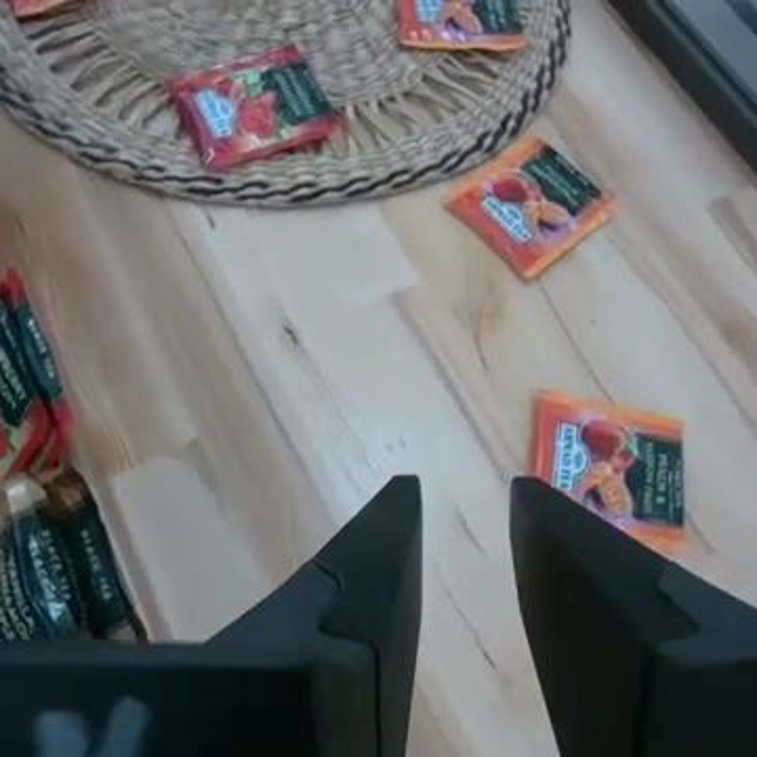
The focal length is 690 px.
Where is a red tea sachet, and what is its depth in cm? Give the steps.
Pixel: (257, 112)
Endpoints: (185, 128), (318, 87)
Size in the image = sqrt((318 - 185)^2 + (128 - 87)^2) = 139 px
Physical size ≈ 7.4 cm
Distance = focal length * physical size / size in the image = 690 * 7.4 / 139 = 36.7 cm
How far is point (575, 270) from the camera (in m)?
0.367
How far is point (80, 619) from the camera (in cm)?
20.1
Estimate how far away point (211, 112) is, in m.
0.355
